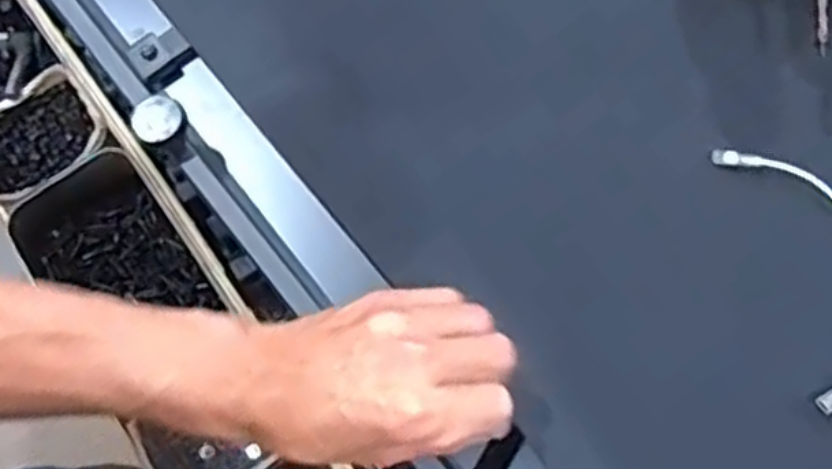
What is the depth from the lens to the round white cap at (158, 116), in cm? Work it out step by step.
Edge pixels: (136, 136), (180, 104)
Actual size parallel to the image plane ≈ 3.2 cm
Apparent size = √((180 − 136)² + (136 − 104)²) = 54 px
Focal length ≈ 920 px
Distance from the camera = focal length × actual size / apparent size = 920 × 3.2 / 54 = 54.5 cm
